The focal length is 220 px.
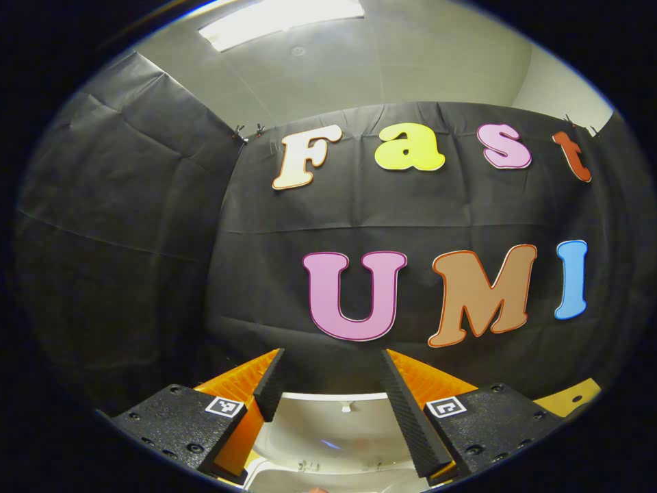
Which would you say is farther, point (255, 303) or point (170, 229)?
point (255, 303)

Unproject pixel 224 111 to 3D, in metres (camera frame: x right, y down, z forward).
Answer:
(-0.880, -1.276, 1.307)

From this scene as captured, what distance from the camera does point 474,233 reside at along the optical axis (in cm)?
46.9

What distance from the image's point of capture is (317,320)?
1.947ft

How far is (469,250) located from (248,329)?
2.353 feet

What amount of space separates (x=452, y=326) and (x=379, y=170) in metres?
0.543

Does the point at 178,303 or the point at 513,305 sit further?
the point at 178,303

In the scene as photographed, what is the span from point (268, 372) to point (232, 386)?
24 mm

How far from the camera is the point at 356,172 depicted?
2.081ft

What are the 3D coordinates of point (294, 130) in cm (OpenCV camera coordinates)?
(-14.5, -54.8, 77.4)

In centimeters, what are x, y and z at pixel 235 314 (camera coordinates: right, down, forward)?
(-32.2, 26.4, 66.0)

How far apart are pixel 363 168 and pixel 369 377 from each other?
71.5 cm

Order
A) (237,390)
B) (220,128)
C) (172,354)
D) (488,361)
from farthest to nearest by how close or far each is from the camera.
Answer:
(220,128), (172,354), (488,361), (237,390)

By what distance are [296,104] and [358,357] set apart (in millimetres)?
1797

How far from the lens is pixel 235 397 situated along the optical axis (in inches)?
2.68

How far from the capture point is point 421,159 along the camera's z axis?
0.566 metres

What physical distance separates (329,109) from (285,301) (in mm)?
1571

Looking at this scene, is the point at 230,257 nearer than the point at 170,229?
No

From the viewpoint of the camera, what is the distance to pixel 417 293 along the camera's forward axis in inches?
19.81

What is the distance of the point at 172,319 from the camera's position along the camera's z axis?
0.515 m

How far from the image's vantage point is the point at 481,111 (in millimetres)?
497

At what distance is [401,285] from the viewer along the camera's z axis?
20.69 inches

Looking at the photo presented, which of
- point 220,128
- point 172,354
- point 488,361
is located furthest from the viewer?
point 220,128
